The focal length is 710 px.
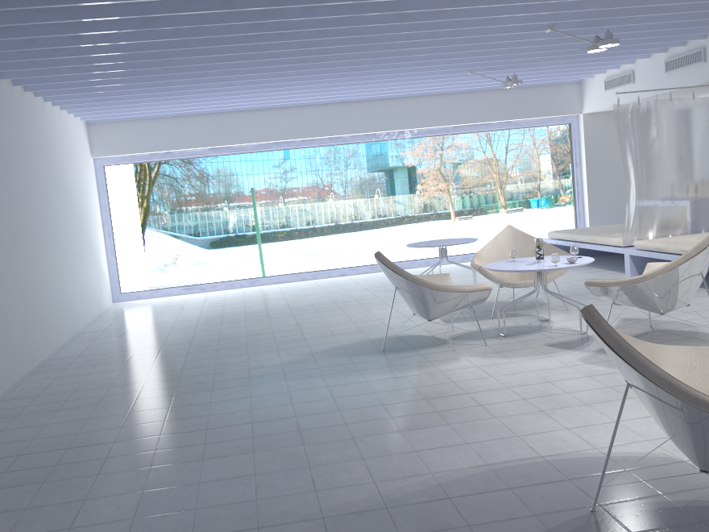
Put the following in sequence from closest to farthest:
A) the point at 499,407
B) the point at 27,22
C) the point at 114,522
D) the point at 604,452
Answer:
the point at 114,522 < the point at 604,452 < the point at 499,407 < the point at 27,22

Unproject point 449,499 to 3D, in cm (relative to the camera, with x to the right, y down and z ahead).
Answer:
(37, 91, 280)

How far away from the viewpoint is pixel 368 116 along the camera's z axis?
396 inches

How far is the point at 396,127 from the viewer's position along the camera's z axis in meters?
10.1

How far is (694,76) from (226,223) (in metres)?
7.02

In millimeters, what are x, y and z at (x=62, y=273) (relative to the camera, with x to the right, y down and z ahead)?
(-3022, 79, 7318)

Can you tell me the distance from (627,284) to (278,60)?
380 centimetres

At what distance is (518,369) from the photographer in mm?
4571

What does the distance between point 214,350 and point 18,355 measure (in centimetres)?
155

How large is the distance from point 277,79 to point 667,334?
187 inches

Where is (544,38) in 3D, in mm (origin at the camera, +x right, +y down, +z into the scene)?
(1771, -2126, 6735)

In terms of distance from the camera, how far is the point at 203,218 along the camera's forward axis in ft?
38.0

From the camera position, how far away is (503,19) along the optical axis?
19.5ft

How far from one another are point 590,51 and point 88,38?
4.26 metres

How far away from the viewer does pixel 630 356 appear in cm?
233

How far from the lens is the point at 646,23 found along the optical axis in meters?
6.53

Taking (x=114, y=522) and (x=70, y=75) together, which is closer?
(x=114, y=522)

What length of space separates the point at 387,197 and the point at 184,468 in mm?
9003

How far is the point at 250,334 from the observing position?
6.61 m

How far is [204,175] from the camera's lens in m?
11.5

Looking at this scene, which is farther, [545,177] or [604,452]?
[545,177]

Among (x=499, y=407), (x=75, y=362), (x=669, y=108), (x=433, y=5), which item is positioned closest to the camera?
(x=499, y=407)

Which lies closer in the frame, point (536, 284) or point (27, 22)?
point (27, 22)
